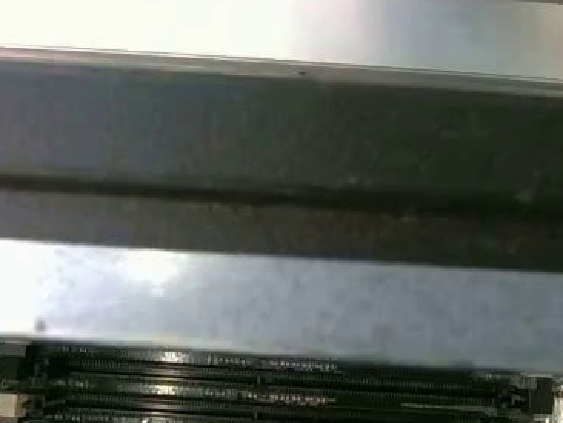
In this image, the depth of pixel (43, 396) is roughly 18 centimeters.
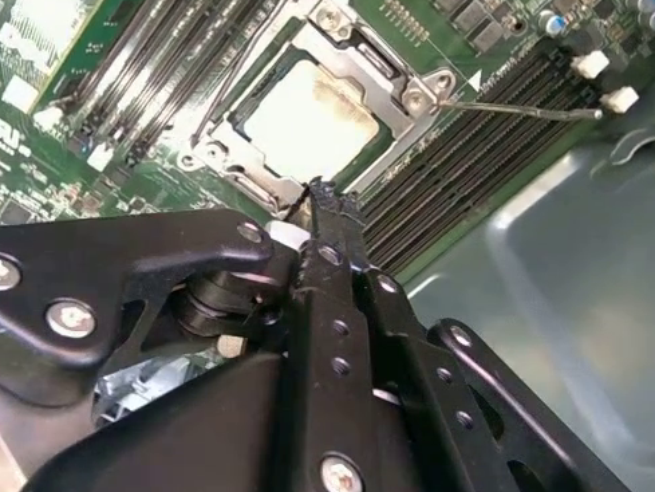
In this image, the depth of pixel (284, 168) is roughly 22 centimeters.
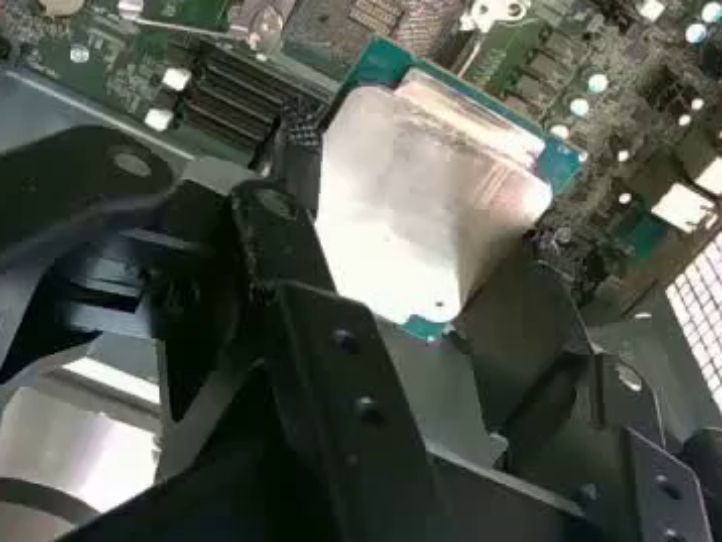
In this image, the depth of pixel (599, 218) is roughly 37 centimeters.
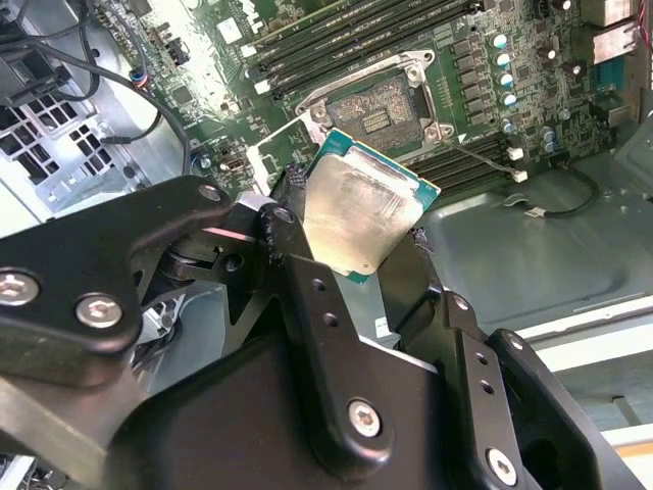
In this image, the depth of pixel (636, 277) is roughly 22 centimeters.
